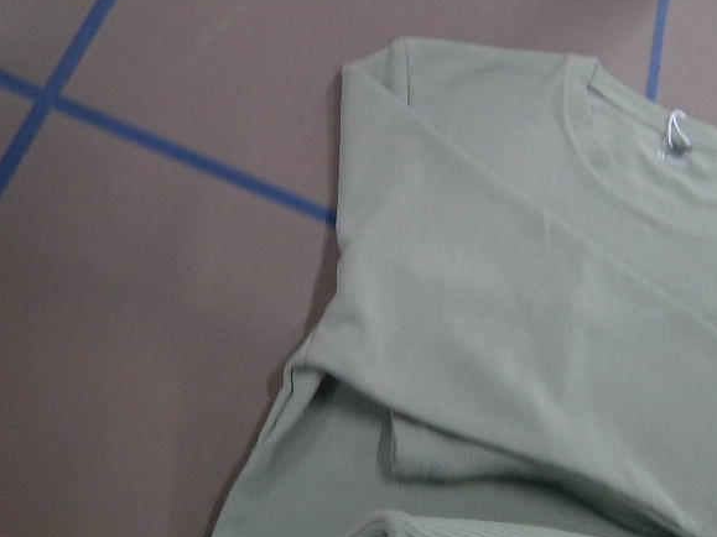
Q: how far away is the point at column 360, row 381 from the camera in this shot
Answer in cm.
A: 33.9
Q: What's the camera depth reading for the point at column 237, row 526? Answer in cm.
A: 30.0
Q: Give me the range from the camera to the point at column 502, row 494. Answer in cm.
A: 34.2
